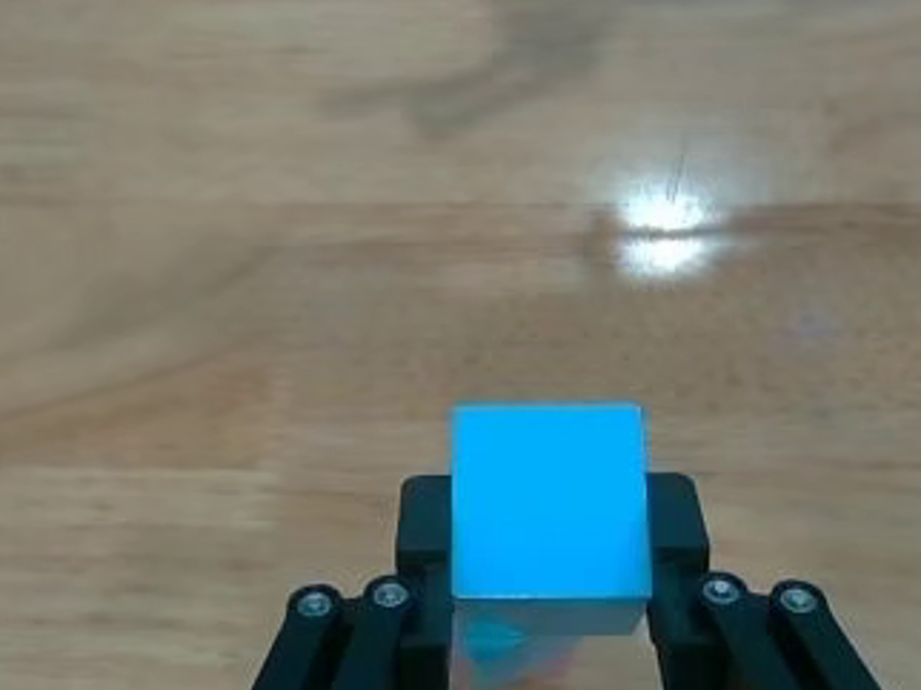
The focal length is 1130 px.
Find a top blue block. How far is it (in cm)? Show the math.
Pixel: (553, 528)
Opposite edges: (552, 407), (552, 599)
Apparent size = 599 − 407 = 192 px
Physical size ≈ 2.9 cm
Depth = focal length × physical size / apparent size = 1130 × 2.9 / 192 = 17.1 cm
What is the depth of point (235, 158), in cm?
31.7
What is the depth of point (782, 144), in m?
0.319
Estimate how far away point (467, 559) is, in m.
0.162
